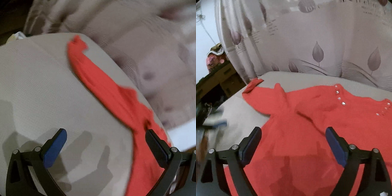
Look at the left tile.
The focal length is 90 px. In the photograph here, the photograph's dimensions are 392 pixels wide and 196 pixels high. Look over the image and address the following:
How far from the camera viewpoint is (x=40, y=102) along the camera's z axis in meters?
0.109

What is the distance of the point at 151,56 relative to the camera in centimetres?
33.9

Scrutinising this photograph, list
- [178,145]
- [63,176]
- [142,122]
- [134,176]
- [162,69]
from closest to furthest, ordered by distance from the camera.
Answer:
[63,176]
[134,176]
[142,122]
[162,69]
[178,145]

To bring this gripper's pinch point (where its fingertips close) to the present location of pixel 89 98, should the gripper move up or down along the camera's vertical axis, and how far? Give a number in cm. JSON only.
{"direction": "up", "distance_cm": 3.8}

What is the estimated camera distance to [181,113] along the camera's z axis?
409 mm

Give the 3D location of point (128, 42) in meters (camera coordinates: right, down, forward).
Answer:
(0.130, -0.247, 0.340)

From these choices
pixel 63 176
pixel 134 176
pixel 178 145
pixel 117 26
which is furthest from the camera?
pixel 178 145

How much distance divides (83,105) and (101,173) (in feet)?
0.388

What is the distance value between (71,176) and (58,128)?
6.7 cm

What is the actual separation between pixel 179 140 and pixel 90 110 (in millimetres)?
915

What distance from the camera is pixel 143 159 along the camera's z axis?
0.595 feet

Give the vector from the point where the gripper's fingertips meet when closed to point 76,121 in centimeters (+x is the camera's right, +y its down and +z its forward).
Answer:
(-4.4, -0.5, 0.5)

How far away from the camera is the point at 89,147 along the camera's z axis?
0.406ft

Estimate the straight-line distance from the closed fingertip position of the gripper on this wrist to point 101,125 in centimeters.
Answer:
3.7

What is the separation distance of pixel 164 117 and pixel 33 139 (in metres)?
0.655

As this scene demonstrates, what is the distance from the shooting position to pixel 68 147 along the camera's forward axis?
10.4 cm

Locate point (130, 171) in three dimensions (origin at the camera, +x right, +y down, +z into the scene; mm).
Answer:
(65, 157, 142)

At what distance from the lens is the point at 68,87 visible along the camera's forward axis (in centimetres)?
15.5

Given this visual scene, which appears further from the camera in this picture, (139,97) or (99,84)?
(139,97)

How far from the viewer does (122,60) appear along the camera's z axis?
1.338 ft

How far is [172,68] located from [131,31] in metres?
0.262

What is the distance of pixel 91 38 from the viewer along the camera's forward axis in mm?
384

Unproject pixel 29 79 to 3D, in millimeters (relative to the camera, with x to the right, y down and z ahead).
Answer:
(-103, -28, 109)

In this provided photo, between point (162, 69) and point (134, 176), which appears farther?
point (162, 69)

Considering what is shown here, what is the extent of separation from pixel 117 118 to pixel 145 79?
0.328 m

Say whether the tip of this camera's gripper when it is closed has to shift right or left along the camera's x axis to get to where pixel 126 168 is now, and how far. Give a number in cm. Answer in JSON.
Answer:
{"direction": "right", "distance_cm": 4.4}

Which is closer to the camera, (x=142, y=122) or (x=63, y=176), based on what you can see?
(x=63, y=176)
